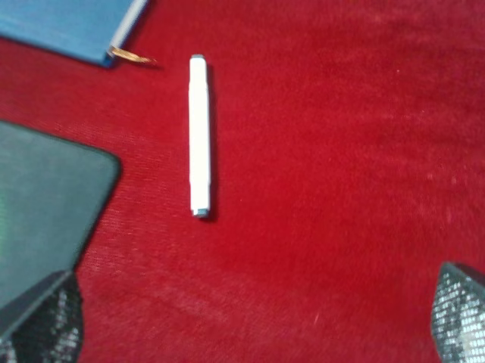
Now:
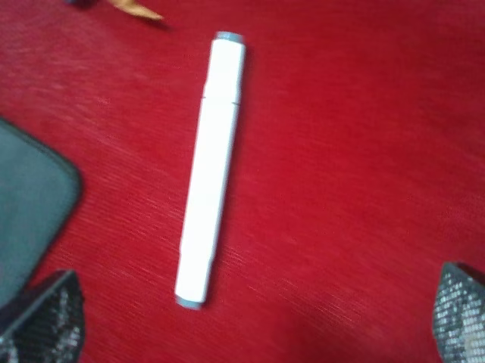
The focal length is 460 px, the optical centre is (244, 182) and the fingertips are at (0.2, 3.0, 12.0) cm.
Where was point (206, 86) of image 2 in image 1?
[189, 84]
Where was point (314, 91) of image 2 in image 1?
[253, 76]
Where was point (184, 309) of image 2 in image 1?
[199, 226]
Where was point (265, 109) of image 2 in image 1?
[227, 93]
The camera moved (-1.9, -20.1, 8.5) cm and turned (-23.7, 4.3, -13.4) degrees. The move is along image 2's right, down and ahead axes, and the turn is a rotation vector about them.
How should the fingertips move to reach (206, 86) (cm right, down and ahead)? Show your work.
Same point in image 1: (189, 84)
Lens distortion: small
Corrected for the turn = (189, 84) rotated by (23.7, -4.3, 13.4) degrees = (193, -168)
Shift in y = -168 − 86 = -254 px
Pixels from centre = -168 − 182 = -350 px
Depth = (focal length × move down − pixels from centre × move ahead) ÷ shift = (460 × (-20.1) − (-350) × 8.5) ÷ (-254) = (-9246 − (-2975)) ÷ (-254) = -6271 ÷ (-254) = 24.7 cm
Right of the camera = (x − centre x) × depth ÷ focal length = (206 − 244) × 24.7 ÷ 460 = -2.0 cm
Down from the camera = (y − centre y) × depth ÷ focal length = (86 − 182) × 24.7 ÷ 460 = -5.2 cm
Offset = (right, down, depth) − fingertips = (-2.0, -5.2, 24.7) − (0.2, 3.0, 12.0) = (-2.2, -8.2, 12.7) cm
If I closed now, would that point be between the fingertips? no
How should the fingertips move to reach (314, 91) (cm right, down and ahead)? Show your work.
Same point in image 1: (253, 76)
Lens distortion: small
Corrected for the turn = (253, 76) rotated by (23.7, -4.3, 13.4) degrees = (272, -156)
Shift in y = -156 − 91 = -247 px
Pixels from centre = -156 − 182 = -338 px
Depth = (focal length × move down − pixels from centre × move ahead) ÷ shift = (460 × (-20.1) − (-338) × 8.5) ÷ (-247) = (-9246 − (-2873)) ÷ (-247) = -6373 ÷ (-247) = 25.8 cm
Right of the camera = (x − centre x) × depth ÷ focal length = (314 − 244) × 25.8 ÷ 460 = 3.9 cm
Down from the camera = (y − centre y) × depth ÷ focal length = (91 − 182) × 25.8 ÷ 460 = -5.1 cm
Offset = (right, down, depth) − fingertips = (3.9, -5.1, 25.8) − (0.2, 3.0, 12.0) = (3.7, -8.1, 13.8) cm
If I closed now, would that point be between the fingertips? no
